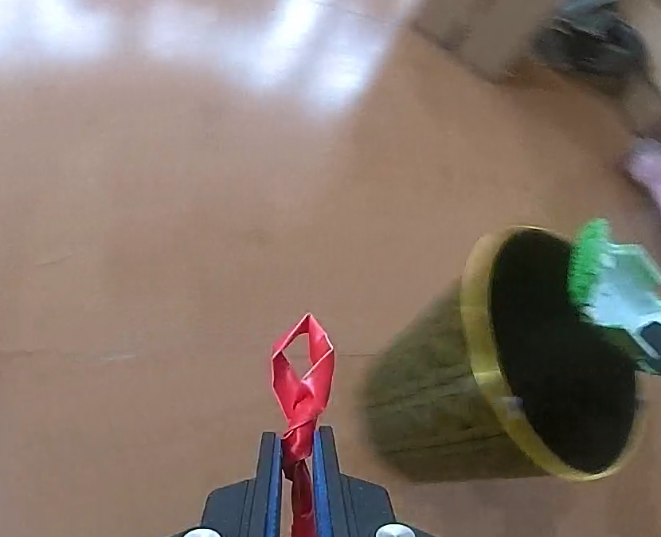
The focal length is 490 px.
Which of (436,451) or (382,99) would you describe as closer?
(436,451)

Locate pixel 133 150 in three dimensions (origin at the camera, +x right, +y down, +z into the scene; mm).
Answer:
(-263, -166, 615)

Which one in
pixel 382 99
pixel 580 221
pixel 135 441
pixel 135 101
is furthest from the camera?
pixel 580 221

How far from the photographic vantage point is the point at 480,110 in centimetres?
101.3

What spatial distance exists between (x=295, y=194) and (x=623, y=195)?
39.15 inches

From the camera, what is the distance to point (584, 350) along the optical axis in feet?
1.65

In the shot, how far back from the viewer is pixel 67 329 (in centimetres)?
47.4

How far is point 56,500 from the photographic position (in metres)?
0.39

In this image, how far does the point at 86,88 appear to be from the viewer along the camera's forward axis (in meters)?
0.64

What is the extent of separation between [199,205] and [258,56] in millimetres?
352

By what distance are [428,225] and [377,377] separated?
308 millimetres

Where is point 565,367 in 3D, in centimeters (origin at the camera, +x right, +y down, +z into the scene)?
(28.2, 11.0, 52.6)

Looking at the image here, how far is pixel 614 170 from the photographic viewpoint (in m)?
1.22

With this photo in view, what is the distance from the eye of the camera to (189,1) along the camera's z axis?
0.82m

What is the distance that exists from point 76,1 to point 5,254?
1.791ft

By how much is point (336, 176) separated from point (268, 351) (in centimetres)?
30.4

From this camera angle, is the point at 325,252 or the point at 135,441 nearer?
the point at 135,441

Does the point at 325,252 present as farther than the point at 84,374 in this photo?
Yes

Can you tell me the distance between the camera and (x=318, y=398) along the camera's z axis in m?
0.13

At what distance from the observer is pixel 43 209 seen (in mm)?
524

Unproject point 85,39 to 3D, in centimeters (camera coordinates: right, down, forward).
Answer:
(-39.6, -39.7, 68.2)

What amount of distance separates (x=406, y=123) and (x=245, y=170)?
1.156 ft

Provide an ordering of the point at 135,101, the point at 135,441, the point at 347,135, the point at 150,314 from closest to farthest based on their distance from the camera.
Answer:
the point at 135,441 < the point at 150,314 < the point at 135,101 < the point at 347,135
